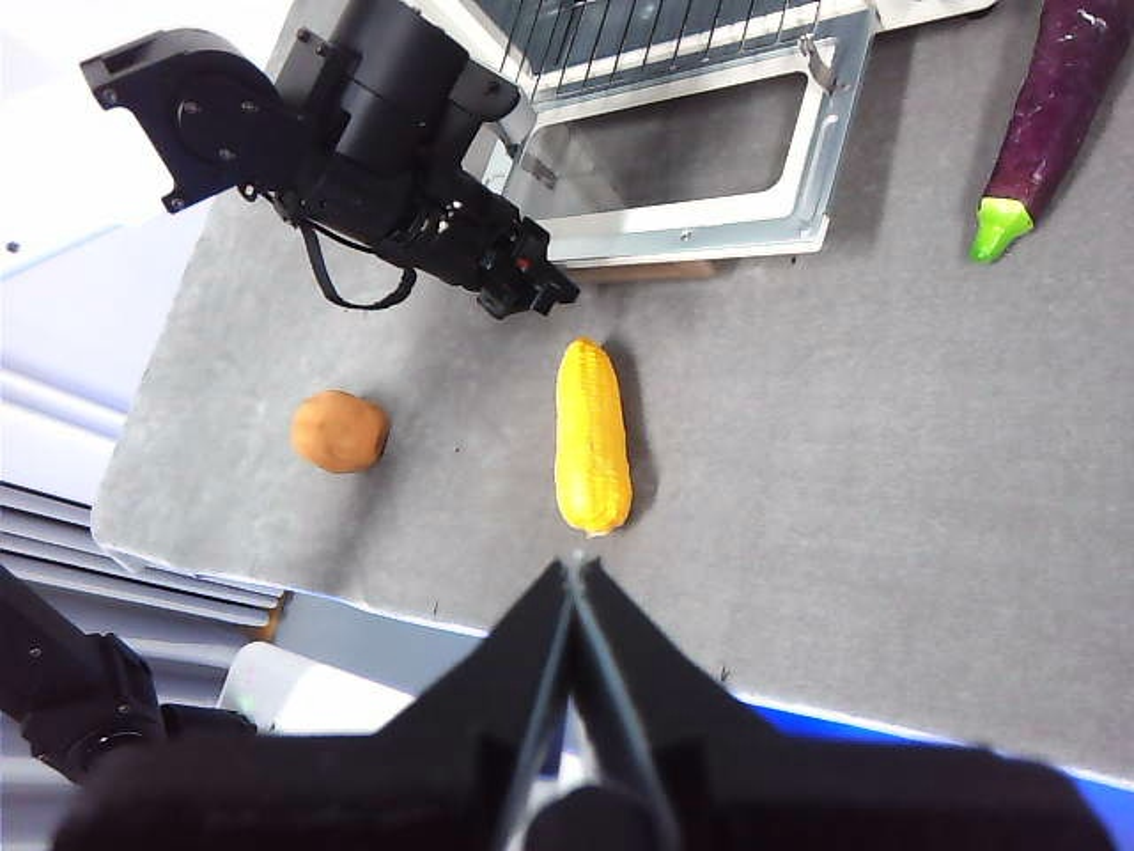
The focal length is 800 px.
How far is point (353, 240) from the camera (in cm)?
44.0
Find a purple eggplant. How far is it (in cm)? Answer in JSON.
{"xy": [1085, 34], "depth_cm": 39.4}
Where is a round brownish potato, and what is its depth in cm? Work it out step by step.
Location: (341, 429)
Opposite edges: (294, 415), (383, 449)
Size in pixels = √((383 - 294)² + (449 - 415)²) = 95 px
Real size ≈ 7.2 cm
Depth = focal length · real size / size in pixels = 800 · 7.2 / 95 = 60.6 cm
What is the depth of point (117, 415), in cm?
148.4
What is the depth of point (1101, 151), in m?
0.410
